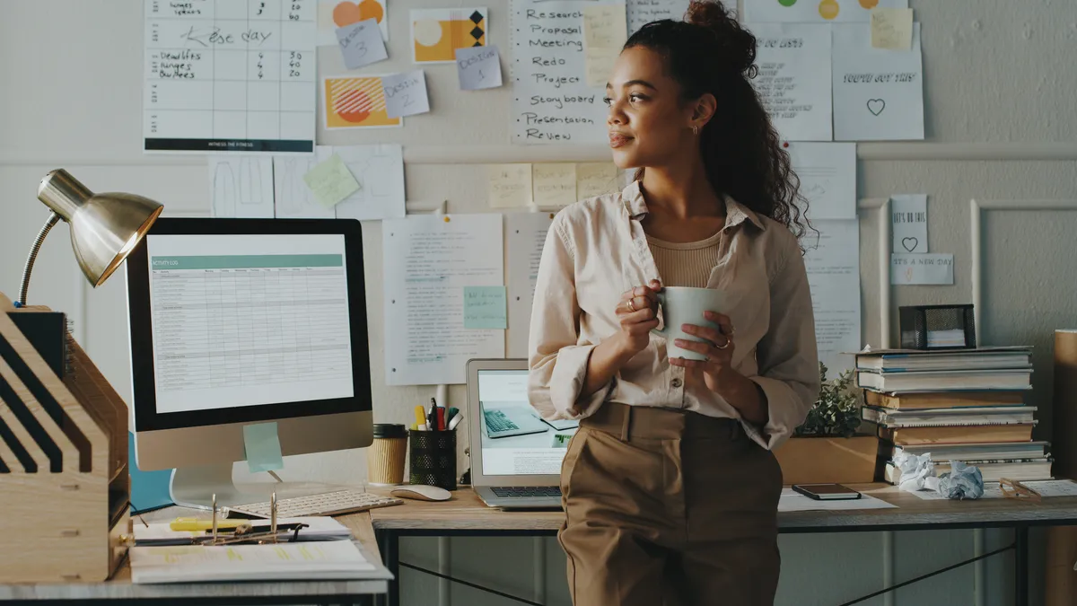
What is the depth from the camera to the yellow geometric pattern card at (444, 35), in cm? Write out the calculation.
Edges: (410, 35), (487, 35)
True size across the view ≈ 18.2 cm
Apparent size = 487 − 410 = 77 px
Focal length ≈ 960 px
Depth = focal length × true size ÷ apparent size = 960 × 18.2 ÷ 77 = 226.9 cm
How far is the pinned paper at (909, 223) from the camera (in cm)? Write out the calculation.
Edges: (909, 194), (909, 253)
True size across the view ≈ 14.5 cm
Apparent size = 253 − 194 = 59 px
Depth = focal length × true size ÷ apparent size = 960 × 14.5 ÷ 59 = 235.9 cm
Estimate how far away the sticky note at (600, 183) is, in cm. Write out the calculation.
Edges: (576, 181), (618, 181)
True size across the view ≈ 10.1 cm
Apparent size = 618 − 576 = 42 px
Depth = focal length × true size ÷ apparent size = 960 × 10.1 ÷ 42 = 230.9 cm
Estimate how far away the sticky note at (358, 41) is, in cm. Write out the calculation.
Edges: (340, 50), (383, 38)
True size across the view ≈ 10.3 cm
Apparent size = √((383 − 340)² + (50 − 38)²) = 45 px
Depth = focal length × true size ÷ apparent size = 960 × 10.3 ÷ 45 = 219.7 cm
